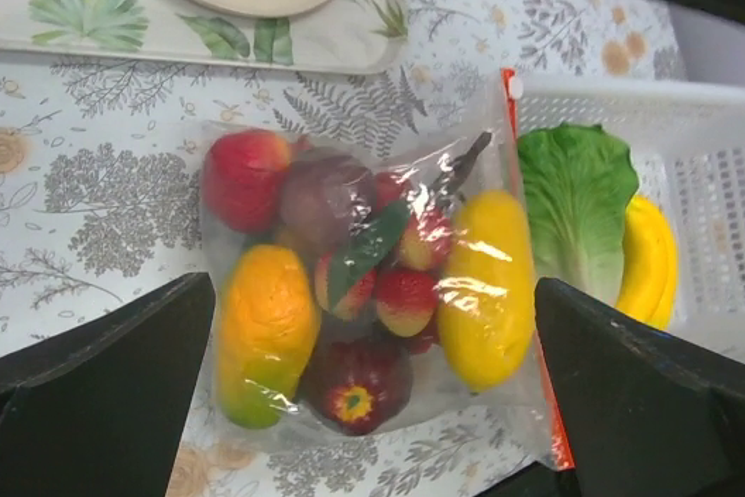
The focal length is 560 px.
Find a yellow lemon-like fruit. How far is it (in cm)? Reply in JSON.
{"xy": [487, 288], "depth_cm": 31.2}
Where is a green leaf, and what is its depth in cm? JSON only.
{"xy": [367, 253], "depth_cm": 30.4}
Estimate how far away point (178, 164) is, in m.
0.39
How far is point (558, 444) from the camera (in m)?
0.35
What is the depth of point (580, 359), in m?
0.12
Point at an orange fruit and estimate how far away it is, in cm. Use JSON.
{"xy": [264, 331], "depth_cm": 30.8}
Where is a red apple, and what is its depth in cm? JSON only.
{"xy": [247, 175], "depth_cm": 32.5}
